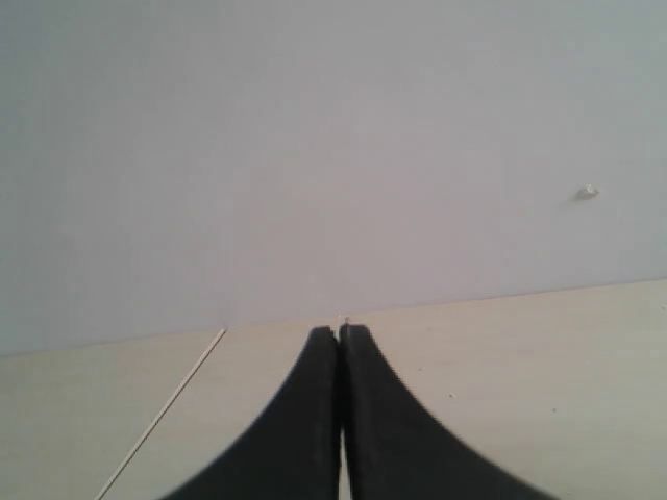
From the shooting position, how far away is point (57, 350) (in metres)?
0.847

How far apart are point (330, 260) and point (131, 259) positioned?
291 millimetres

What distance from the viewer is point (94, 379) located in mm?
720

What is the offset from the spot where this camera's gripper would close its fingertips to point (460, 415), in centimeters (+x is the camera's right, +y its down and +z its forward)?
(11.9, 14.5, 36.6)

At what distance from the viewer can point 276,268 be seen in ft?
2.348

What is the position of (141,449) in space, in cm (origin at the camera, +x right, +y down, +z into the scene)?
(-19.8, 23.1, 53.7)

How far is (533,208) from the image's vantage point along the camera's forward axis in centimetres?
63.0

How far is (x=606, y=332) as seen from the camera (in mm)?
561

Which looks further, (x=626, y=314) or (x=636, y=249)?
(x=636, y=249)

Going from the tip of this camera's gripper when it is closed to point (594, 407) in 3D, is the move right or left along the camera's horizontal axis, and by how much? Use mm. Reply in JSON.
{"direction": "right", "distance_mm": 229}

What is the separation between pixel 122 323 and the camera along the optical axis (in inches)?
31.27

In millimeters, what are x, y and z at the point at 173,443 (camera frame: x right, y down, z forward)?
(-163, 223, 534)

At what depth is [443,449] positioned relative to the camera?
69 millimetres

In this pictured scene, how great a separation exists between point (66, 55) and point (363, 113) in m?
0.373

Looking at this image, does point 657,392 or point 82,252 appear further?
point 82,252

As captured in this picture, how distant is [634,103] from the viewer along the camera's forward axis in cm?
56.7

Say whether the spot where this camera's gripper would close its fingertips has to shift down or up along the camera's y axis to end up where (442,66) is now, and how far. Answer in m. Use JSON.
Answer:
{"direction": "up", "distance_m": 0.213}

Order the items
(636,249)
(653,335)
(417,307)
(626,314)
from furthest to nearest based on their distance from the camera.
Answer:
(417,307), (636,249), (626,314), (653,335)

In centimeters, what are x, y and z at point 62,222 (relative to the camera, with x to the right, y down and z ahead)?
(-38.4, -0.7, 73.7)

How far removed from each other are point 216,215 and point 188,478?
33.1 centimetres

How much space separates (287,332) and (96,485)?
29.6 cm

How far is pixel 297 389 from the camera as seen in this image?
88mm

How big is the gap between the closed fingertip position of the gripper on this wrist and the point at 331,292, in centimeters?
60.2

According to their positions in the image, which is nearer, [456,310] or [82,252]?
[456,310]

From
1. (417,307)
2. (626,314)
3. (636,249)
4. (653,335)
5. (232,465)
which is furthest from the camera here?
(417,307)

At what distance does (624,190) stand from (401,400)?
0.622 metres

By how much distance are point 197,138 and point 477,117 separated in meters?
0.346
